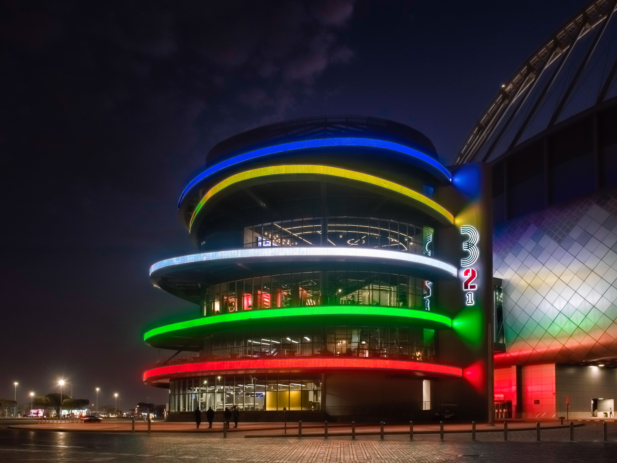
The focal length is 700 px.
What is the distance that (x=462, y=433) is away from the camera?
3889 centimetres

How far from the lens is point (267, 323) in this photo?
62806 millimetres

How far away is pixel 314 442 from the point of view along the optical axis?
103 ft

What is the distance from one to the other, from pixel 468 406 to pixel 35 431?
35973 millimetres

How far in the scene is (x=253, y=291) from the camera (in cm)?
6545

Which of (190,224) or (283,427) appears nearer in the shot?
(283,427)

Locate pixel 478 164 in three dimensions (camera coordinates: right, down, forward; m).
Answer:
(16.97, -6.67, 69.40)

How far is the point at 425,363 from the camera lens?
192ft

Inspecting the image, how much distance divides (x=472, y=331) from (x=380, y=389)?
1080cm

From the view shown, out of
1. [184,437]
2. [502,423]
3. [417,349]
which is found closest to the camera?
[184,437]

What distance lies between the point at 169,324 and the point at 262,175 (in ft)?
57.7

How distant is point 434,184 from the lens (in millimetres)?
69832

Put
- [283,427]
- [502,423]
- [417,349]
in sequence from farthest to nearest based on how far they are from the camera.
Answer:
[417,349]
[502,423]
[283,427]

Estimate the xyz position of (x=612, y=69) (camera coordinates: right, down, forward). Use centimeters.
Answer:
(2846, -1515, 6480)

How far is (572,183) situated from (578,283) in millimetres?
13491

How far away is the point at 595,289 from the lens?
61.7m

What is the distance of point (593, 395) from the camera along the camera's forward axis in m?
68.0

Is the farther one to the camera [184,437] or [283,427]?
[283,427]

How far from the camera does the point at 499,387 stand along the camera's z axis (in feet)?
236

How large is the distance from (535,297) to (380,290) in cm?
1617

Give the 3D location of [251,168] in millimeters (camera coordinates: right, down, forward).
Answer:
(-5151, -5669, 62639)

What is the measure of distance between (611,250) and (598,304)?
4949 mm

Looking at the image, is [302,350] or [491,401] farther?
[302,350]
